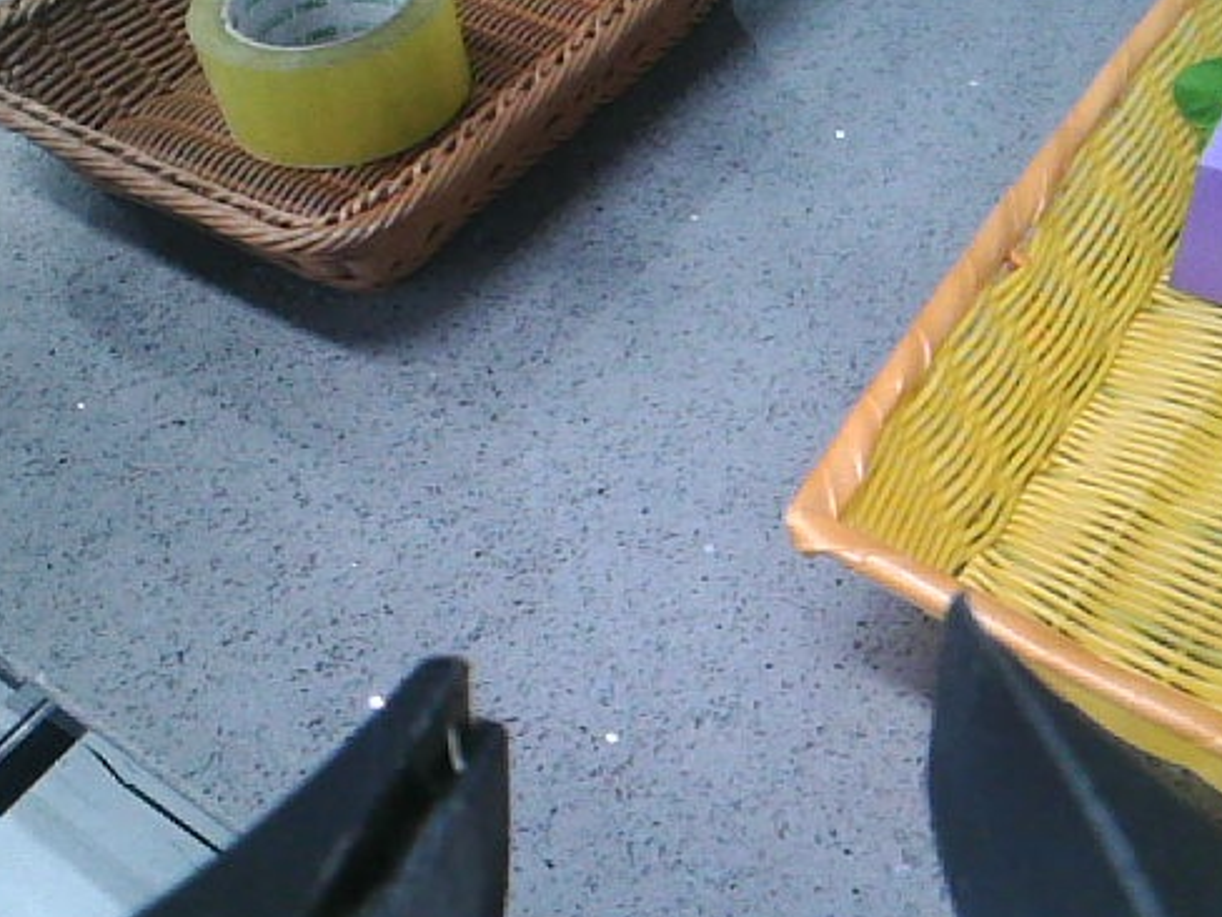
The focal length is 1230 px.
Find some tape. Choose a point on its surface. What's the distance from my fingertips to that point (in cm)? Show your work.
Where the fingertips would meet: at (717, 737), depth ≈ 11.7 cm
Tape: at (329, 46), depth ≈ 49.8 cm
Forward = object depth - fingertip depth = 49.8 - 11.7 = 38.1 cm
Right of the fingertips ≈ -14.6 cm
Down from the fingertips ≈ -17.4 cm
Distance = sqrt(forward^2 + right^2 + down^2) = sqrt(38.1^2 + (-14.6)^2 + (-17.4)^2) = 44.4 cm
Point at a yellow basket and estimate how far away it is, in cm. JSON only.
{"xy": [1213, 514], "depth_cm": 38.8}
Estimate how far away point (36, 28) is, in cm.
53.5
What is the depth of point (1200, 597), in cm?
36.9
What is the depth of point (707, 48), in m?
0.603
